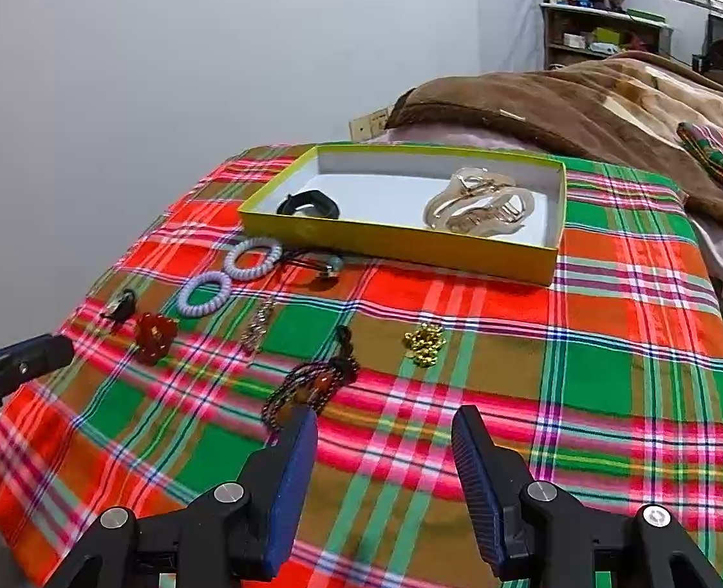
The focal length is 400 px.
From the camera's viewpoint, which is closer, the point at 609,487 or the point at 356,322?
the point at 609,487

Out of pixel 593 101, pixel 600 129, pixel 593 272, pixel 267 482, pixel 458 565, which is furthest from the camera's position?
pixel 593 101

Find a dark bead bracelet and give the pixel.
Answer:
(309,384)

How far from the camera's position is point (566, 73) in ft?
2.102

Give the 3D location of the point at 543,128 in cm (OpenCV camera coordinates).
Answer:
(24.6, -23.1, 46.9)

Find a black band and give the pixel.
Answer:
(309,199)

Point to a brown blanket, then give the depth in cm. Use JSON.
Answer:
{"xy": [609, 96], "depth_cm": 57.6}

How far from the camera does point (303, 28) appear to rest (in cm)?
96.3

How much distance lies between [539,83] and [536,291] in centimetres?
53.2

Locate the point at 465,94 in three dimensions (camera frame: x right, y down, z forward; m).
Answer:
(0.157, -0.314, 0.548)

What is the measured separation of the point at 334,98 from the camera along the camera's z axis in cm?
115.6

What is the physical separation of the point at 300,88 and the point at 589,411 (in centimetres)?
114.9

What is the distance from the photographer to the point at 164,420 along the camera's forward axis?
0.750ft

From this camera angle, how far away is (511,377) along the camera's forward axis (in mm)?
210

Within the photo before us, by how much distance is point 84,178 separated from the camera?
742 mm

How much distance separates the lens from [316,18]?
0.971 m

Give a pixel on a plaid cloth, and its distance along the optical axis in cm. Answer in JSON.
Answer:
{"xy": [642, 336], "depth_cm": 20.7}

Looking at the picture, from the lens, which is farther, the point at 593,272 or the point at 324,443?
the point at 593,272

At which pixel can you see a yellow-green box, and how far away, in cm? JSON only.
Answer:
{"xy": [405, 245], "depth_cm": 29.1}

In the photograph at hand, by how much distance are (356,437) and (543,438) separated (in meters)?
0.099

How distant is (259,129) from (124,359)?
0.922 meters

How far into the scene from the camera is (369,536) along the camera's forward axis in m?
0.159
